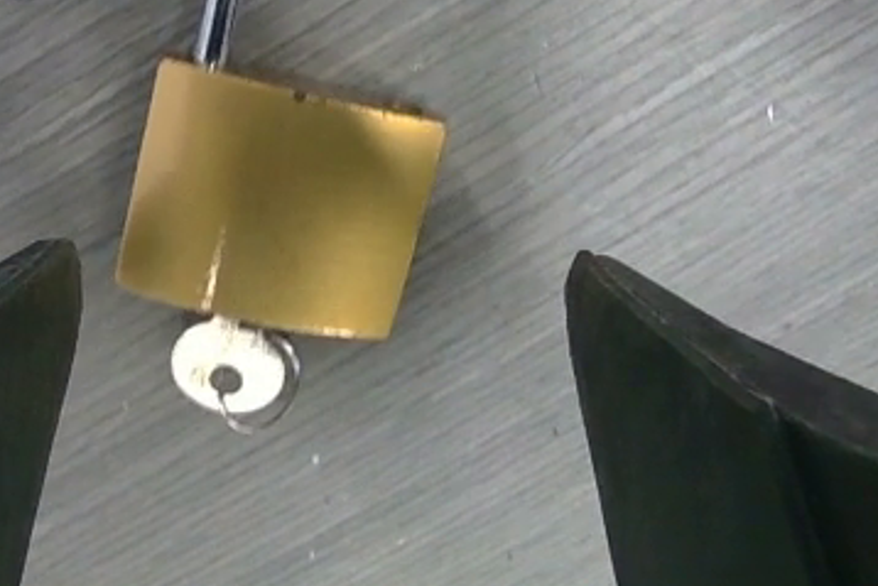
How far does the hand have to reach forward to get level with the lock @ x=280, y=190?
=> 1.1 centimetres from the fingertips.
